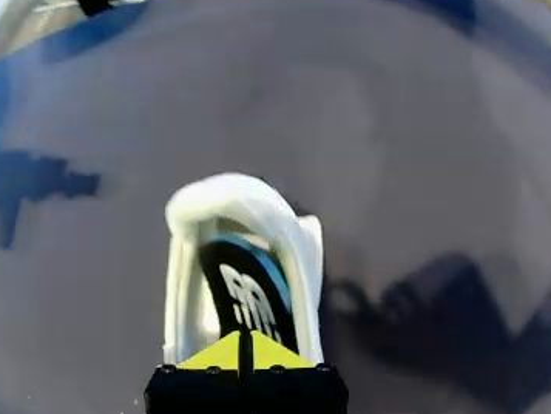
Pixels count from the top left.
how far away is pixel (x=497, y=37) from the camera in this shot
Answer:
Around 0.263 metres.
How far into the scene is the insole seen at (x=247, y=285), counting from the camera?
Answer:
Around 0.155 metres.
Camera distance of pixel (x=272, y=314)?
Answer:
Around 0.153 metres.
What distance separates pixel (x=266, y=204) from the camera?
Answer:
Around 0.148 metres.
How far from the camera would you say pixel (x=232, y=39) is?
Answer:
Around 0.289 metres.
